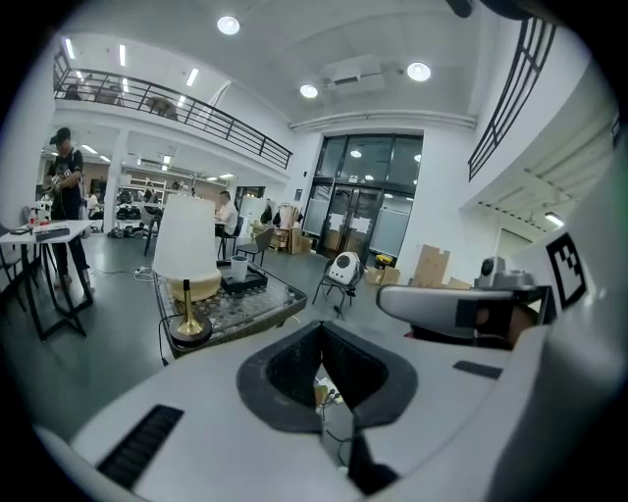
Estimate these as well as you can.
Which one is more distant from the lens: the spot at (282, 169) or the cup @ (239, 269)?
the spot at (282, 169)
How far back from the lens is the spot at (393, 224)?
4.00 metres
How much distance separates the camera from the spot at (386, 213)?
4.11 metres
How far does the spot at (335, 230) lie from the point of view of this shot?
4.95 metres
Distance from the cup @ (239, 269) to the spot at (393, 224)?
4.35 metres
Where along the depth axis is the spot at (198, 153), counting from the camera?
3.14 metres
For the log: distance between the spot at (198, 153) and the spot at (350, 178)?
4.73 metres
